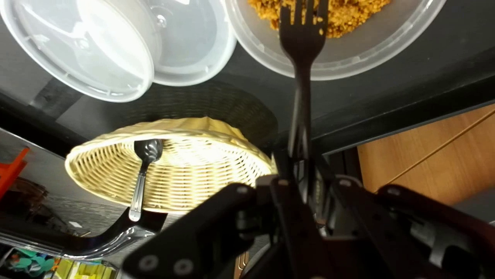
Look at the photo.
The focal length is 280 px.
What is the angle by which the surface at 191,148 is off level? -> 1 degree
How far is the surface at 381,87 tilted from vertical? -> 90 degrees
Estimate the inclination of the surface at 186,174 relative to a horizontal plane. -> 56 degrees
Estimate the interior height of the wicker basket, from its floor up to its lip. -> 2.0 in
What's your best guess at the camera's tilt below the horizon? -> 37 degrees
